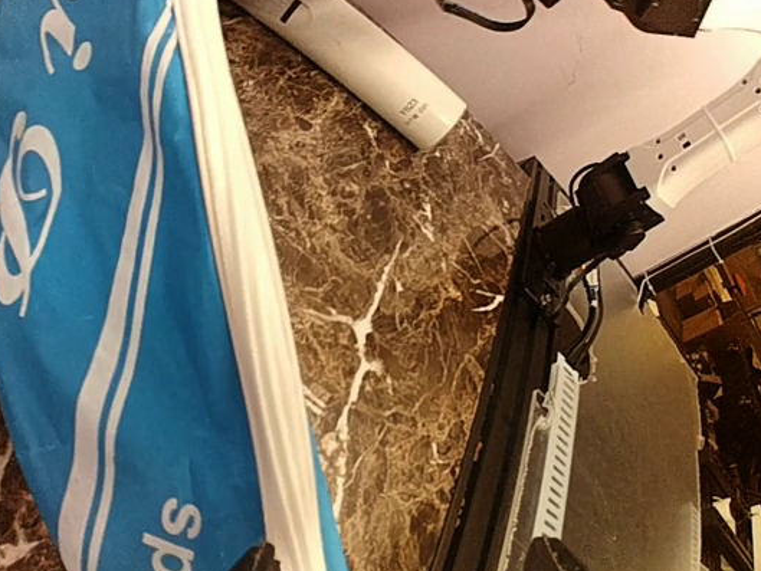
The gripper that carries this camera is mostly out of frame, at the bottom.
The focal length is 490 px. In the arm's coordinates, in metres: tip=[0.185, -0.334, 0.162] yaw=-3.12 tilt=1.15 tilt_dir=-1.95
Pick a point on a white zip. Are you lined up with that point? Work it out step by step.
White zip: pixel (239, 225)
Going straight down, the gripper lands at: (187, 568)
Error right in the image ≈ -0.040 m (measured in the arm's xy plane; from this camera angle, the point appears right of the landing spot)
Error up in the image ≈ 0.086 m
Image right, in the arm's axes = (cos(yaw), sin(yaw)) = (cos(-3.12), sin(-3.12)) = (-1.000, -0.022)
Image up, in the arm's axes = (-sin(yaw), cos(yaw)) = (0.022, -1.000)
Move = error right × image right + error up × image up = -0.040 × (-1.000, -0.022) + 0.086 × (0.022, -1.000) = (0.042, -0.085) m
Target = tip + move = (0.185, -0.334) + (0.042, -0.085) = (0.227, -0.419) m
Distance to move = √(0.042² + (-0.085)²) = 0.095 m
Lined up (within 0.02 m)? 0.095 ≥ 0.02, so no
